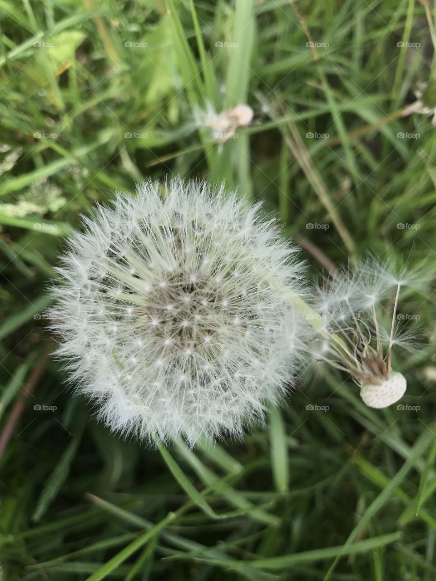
Input: Planning a pinch grasp on the dandelion seed at <179, 311>: how wide is it (centimetres)? Roughly is fine. Say it as you would aloud.
Output: five centimetres
Input: How far away from the viewer does the white seed base at <384, 391> sit (centimetres)? Roughly is fine. Say it as you would aloud.
Output: eleven centimetres
